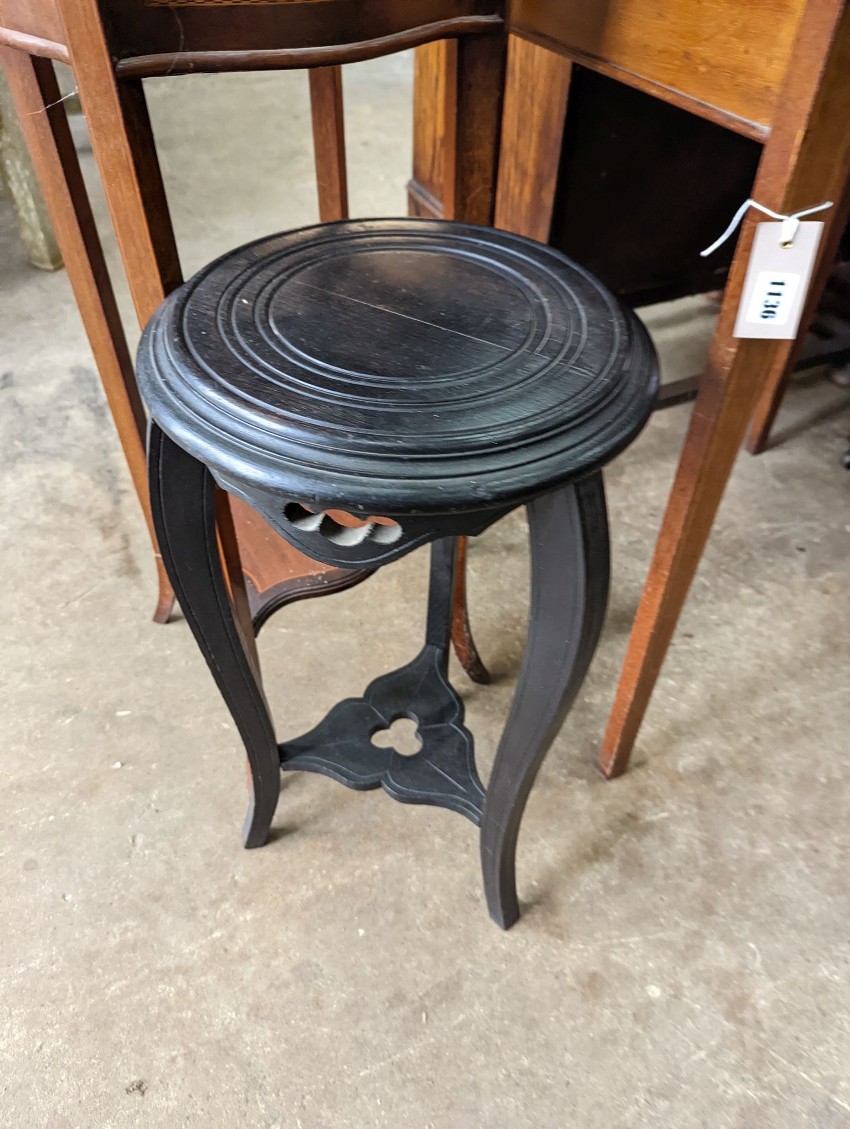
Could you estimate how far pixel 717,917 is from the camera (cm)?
92.6 centimetres
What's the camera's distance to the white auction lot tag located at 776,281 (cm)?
70.6 centimetres
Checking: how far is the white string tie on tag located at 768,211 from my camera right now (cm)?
68.1 centimetres
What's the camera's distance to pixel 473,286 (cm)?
71.8 centimetres
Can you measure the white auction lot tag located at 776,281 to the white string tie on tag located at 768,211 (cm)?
4.5 centimetres
